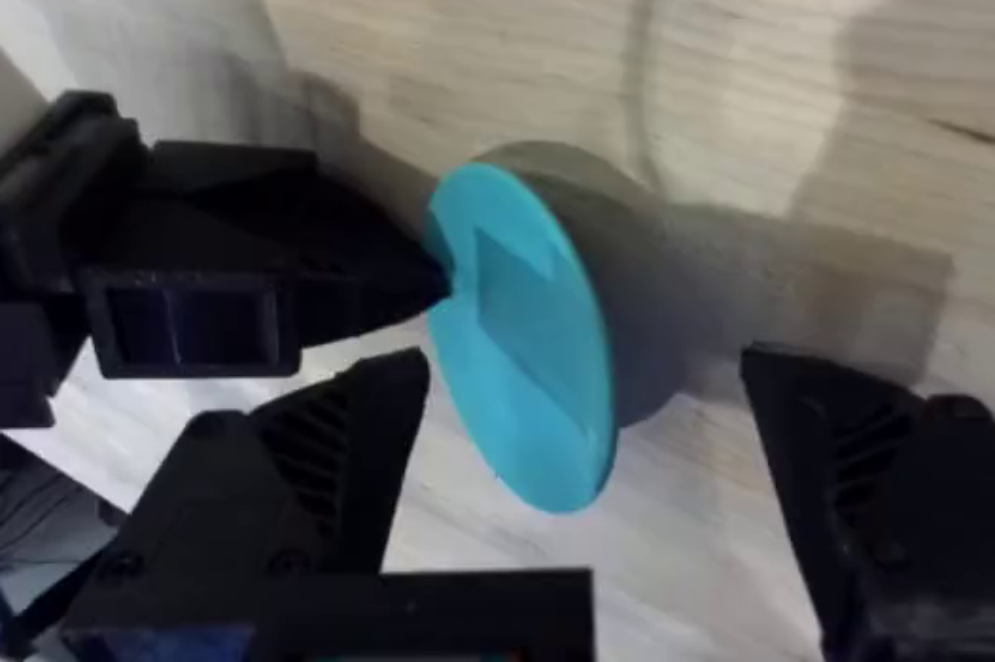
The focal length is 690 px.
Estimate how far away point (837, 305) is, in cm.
19.7
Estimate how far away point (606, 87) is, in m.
0.197
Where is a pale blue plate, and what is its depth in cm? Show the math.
Location: (519, 322)
Opposite edges: (462, 166), (576, 507)
Apparent span = √((576 − 462)² + (507 − 166)²) = 360 px
Real span ≈ 11.1 cm
Distance = focal length × real span ÷ apparent span = 690 × 11.1 ÷ 360 = 21.3 cm
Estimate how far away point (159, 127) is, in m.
0.296
